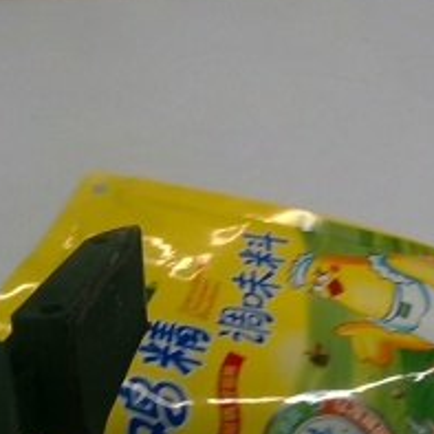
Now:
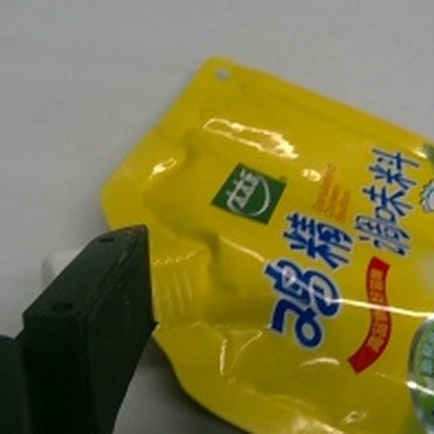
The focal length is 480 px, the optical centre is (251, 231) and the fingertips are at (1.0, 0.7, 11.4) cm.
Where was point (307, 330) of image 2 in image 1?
out of view
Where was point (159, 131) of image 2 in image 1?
[32, 260]
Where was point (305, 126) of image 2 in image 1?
[178, 224]
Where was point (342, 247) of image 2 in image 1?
[198, 349]
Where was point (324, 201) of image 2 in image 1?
[192, 300]
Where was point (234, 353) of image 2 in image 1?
out of view
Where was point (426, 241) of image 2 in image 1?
[291, 320]
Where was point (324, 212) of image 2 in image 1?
[189, 312]
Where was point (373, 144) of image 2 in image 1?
[245, 228]
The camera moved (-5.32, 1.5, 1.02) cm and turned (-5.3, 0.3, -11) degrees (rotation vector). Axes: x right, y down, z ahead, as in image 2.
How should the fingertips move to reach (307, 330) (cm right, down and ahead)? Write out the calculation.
In image 1: out of view, so can't triangulate
Estimated depth: about 13.3 cm
Right of the camera = (x - centre x) * depth / focal length = (307 - 251) * 13.3 / 480 = 1.6 cm
Down from the camera = (y - centre y) * depth / focal length = (330 - 231) * 13.3 / 480 = 2.7 cm
Offset = (right, down, depth) - fingertips = (1.6, 2.7, 13.3) - (1.0, 0.7, 11.4) = (0.6, 2.0, 1.9) cm
Between the fingers? no
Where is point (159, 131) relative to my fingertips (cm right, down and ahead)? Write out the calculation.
In image 1: (32, 260)
Lens distortion: small
With the camera's turn undone = (32, 260) rotated by (5.3, -0.3, 11) degrees = (31, 173)
Shift in x = 31 - 159 = -128 px
Pixels from centre = 31 - 251 = -220 px
Depth = (focal length * move right - pixels from centre * move ahead) / shift = (480 * (-5.32) - (-220) * 1.02) / (-128) = (-2553.6 - (-224.4)) / (-128) = -2329.2 / (-128) = 18.2 cm
Right of the camera = (x - centre x) * depth / focal length = (159 - 251) * 18.2 / 480 = -3.5 cm
Down from the camera = (y - centre y) * depth / focal length = (131 - 231) * 18.2 / 480 = -3.8 cm
Offset = (right, down, depth) - fingertips = (-3.5, -3.8, 18.2) - (1.0, 0.7, 11.4) = (-4.5, -4.5, 6.8) cm
Between the fingers? no
